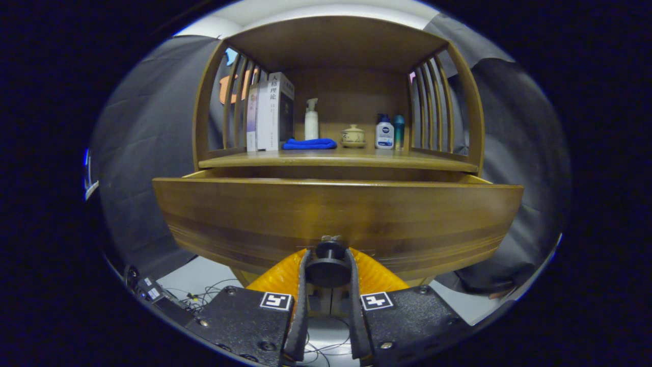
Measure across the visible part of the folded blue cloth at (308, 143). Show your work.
Real span ≈ 14.7 cm
Opposite edges: (282, 144), (336, 143)
Span in the image = √((336 - 282)² + (144 - 143)²) = 54 px
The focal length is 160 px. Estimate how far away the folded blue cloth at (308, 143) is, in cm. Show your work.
Distance = focal length × real span / span in the image = 160 × 14.7 / 54 = 43.6 cm
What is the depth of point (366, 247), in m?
0.144
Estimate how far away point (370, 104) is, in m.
0.506
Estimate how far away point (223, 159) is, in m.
0.259
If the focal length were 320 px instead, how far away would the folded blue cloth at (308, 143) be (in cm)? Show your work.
Distance = focal length × real span / span in the image = 320 × 14.7 / 54 = 87.1 cm
